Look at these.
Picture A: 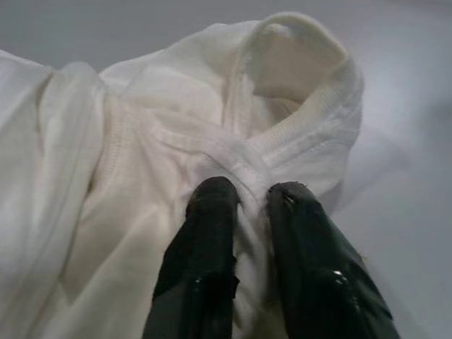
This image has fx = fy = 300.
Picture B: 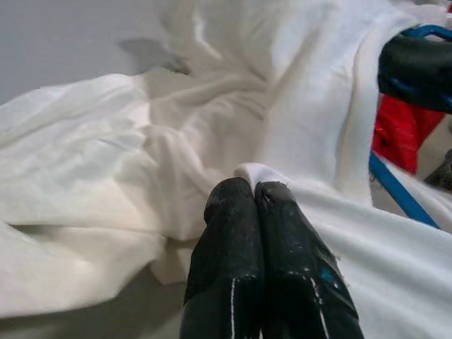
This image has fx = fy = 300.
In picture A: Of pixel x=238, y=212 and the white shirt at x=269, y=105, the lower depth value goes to pixel x=238, y=212.
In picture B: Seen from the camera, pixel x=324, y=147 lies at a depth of 127 mm.
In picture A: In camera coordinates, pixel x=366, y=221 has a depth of 116 mm.
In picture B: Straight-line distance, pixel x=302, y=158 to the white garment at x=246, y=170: 35 mm.
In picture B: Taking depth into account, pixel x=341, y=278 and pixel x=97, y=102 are 245 mm apart.
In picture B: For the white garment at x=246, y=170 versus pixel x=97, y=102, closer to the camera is the white garment at x=246, y=170.
